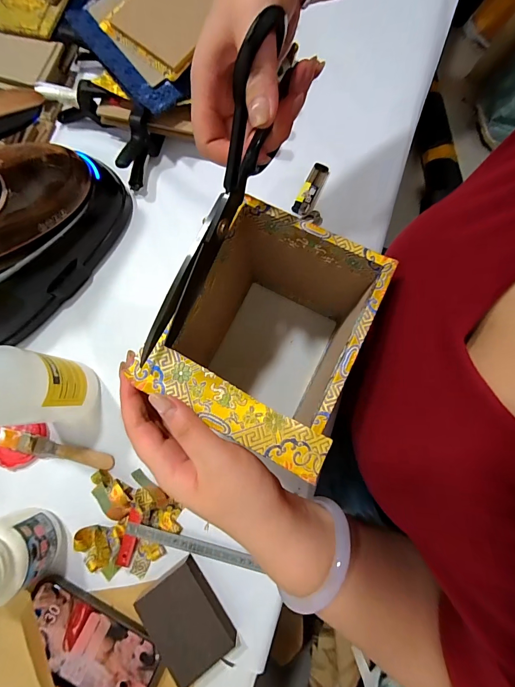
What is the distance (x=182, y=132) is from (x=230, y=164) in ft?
0.98

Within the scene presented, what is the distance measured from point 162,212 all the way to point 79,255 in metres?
0.13

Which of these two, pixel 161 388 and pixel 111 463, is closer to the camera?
pixel 161 388

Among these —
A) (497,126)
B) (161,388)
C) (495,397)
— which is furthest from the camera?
(497,126)

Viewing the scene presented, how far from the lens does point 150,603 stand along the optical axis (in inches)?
14.13

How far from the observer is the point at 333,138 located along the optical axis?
55.4cm

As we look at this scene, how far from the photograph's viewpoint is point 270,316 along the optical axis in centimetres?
43.7

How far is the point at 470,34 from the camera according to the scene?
130.9 cm

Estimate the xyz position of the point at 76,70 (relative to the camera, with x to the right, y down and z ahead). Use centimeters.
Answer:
(-28.9, -43.6, 51.4)

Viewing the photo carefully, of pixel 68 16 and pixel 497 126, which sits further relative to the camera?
pixel 497 126

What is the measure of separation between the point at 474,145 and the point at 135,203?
1.41 m

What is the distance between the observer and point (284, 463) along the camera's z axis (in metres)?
0.23

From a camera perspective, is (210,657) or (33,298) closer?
(210,657)

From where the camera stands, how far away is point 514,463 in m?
0.17

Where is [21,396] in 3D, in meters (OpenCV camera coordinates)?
(-0.219, 0.049, 0.306)

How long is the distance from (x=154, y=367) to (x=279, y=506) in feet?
0.45

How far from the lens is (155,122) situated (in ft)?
1.46

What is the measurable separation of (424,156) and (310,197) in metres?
1.07

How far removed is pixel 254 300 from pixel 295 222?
0.603ft

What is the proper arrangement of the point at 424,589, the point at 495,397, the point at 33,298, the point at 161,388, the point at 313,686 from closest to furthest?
the point at 495,397 < the point at 161,388 < the point at 424,589 < the point at 33,298 < the point at 313,686

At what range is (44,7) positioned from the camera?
18.49 inches

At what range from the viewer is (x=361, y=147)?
573 mm

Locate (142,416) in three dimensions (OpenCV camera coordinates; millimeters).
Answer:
(-86, 55, 246)
